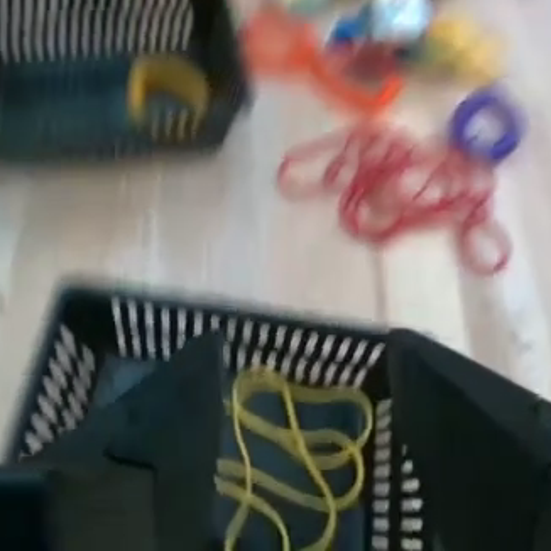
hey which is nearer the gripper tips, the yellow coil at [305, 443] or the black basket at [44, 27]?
the yellow coil
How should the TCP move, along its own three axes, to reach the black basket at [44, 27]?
136 mm to the left, 70 mm up, 253 mm forward
